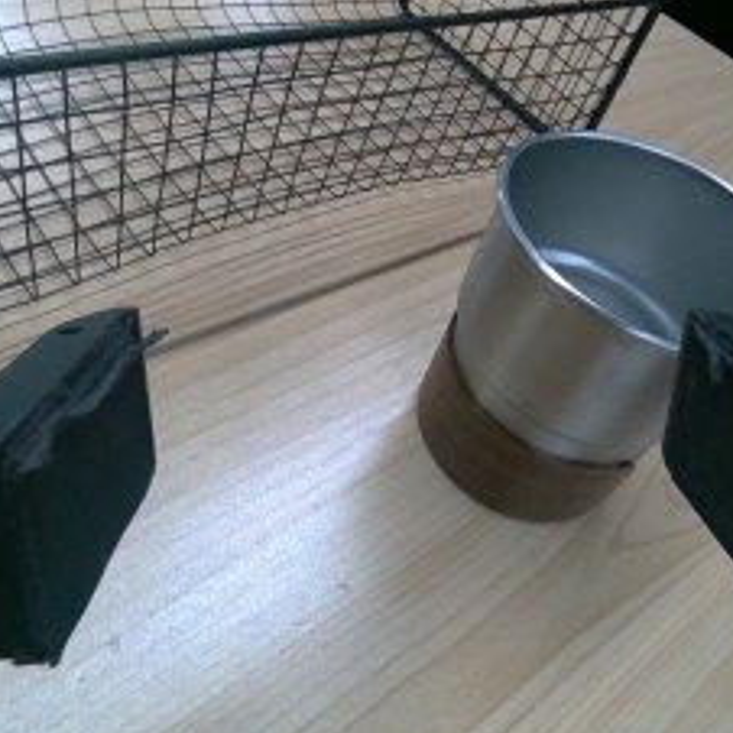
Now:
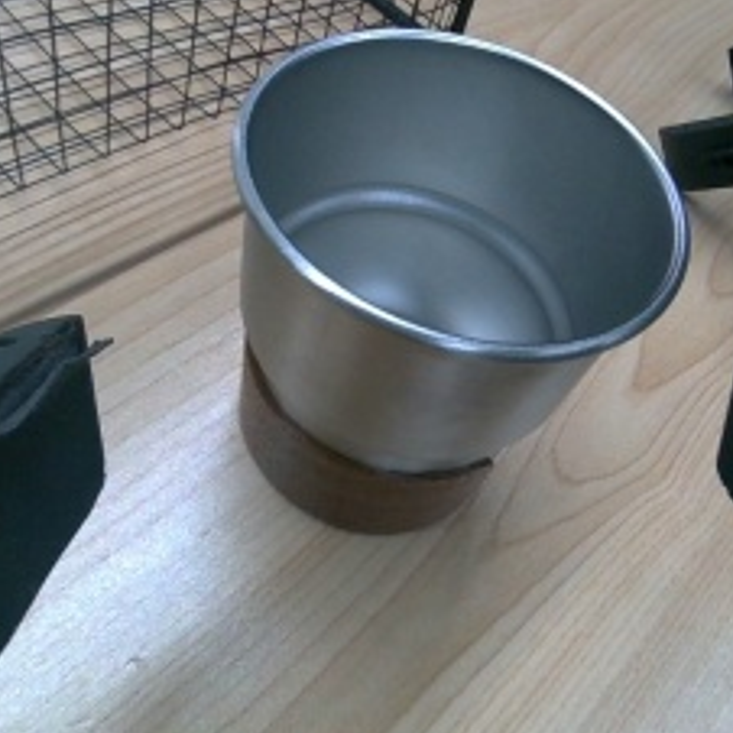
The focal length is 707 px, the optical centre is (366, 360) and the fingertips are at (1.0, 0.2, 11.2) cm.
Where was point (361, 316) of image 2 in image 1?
[586, 308]
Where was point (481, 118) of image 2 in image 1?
[647, 205]
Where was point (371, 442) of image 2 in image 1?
[549, 425]
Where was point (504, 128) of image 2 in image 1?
[664, 213]
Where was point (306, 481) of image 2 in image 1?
[482, 465]
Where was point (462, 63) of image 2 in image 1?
[639, 162]
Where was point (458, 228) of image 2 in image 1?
[609, 285]
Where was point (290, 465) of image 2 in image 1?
[466, 451]
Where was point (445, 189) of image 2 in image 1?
[604, 255]
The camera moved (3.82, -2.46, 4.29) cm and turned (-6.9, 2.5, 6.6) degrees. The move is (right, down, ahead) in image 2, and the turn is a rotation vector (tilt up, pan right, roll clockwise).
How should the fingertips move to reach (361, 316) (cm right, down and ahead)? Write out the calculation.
Same point in image 1: (586, 308)
Lens distortion: small
With the camera's turn undone = (586, 308) rotated by (6.9, -2.5, -6.6) degrees = (544, 199)
Disparity in x = 544 − 361 = 183 px
Pixels from centre = 544 − 366 = 178 px
Depth = (focal length × move right − pixels from centre × move ahead) ÷ disparity = (707 × 3.82 − 178 × 4.29) ÷ 183 = (2700.74 − 763.62) ÷ 183 = 1937.12 ÷ 183 = 10.6 cm
Right of the camera = (x − centre x) × depth ÷ focal length = (361 − 366) × 10.6 ÷ 707 = -0.1 cm
Down from the camera = (y − centre y) × depth ÷ focal length = (316 − 360) × 10.6 ÷ 707 = -0.7 cm
From the fingertips = (right, down, depth) − fingertips = (-0.1, -0.7, 10.6) − (1.0, 0.2, 11.2) = (-1.1, -0.9, -0.6) cm
Would closing now pinch that exact spot? yes
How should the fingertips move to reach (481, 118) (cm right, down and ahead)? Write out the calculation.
Same point in image 1: (647, 205)
Lens distortion: small
With the camera's turn undone = (647, 205) rotated by (6.9, -2.5, -6.6) degrees = (597, 86)
Disparity in x = 597 − 481 = 116 px
Pixels from centre = 597 − 366 = 231 px
Depth = (focal length × move right − pixels from centre × move ahead) ÷ disparity = (707 × 3.82 − 231 × 4.29) ÷ 116 = (2700.74 − 990.99) ÷ 116 = 1709.75 ÷ 116 = 14.7 cm
Right of the camera = (x − centre x) × depth ÷ focal length = (481 − 366) × 14.7 ÷ 707 = 2.4 cm
Down from the camera = (y − centre y) × depth ÷ focal length = (118 − 360) × 14.7 ÷ 707 = -5.0 cm
From the fingertips = (right, down, depth) − fingertips = (2.4, -5.0, 14.7) − (1.0, 0.2, 11.2) = (1.4, -5.2, 3.5) cm
Would closing now pinch that exact spot? no
